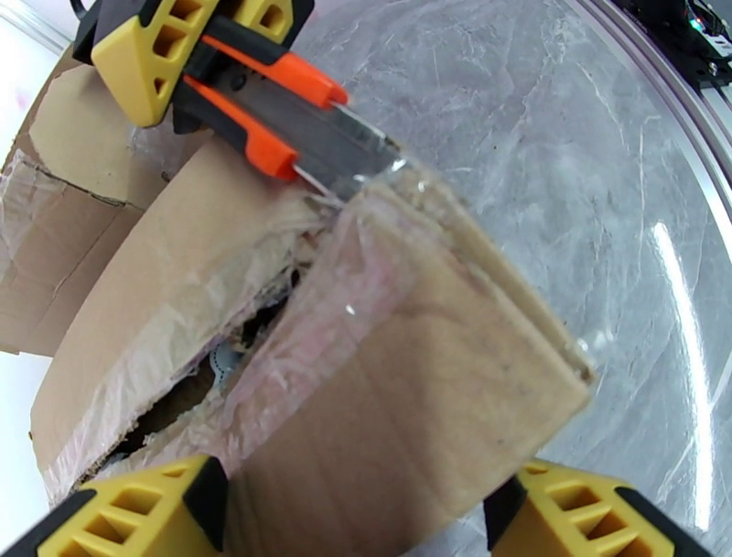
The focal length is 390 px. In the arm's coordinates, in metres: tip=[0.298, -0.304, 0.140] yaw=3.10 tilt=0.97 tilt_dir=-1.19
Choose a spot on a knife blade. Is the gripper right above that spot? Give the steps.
Knife blade: pixel (351, 151)
Going straight down, the gripper lands at: (366, 476)
Error right in the picture ~ 0.014 m, after correcting for the viewing angle (in raw pixels, the point is left of the landing spot)
Error up in the picture ~ 0.072 m
Picture right, in the arm's axes = (cos(yaw), sin(yaw)) = (cos(3.10), sin(3.10)) = (-0.999, 0.042)
Picture up, in the arm's axes = (-sin(yaw), cos(yaw)) = (-0.042, -0.999)
Move = error right * picture right + error up * picture up = 0.014 * (-0.999, 0.042) + 0.072 * (-0.042, -0.999) = (-0.017, -0.071) m
New position = tip + move = (0.298, -0.304) + (-0.017, -0.071) = (0.281, -0.375) m
Length of the move = sqrt((-0.017)**2 + (-0.071)**2) = 0.073 m
Lined up (within 0.02 m)? 0.073 >= 0.02, so no
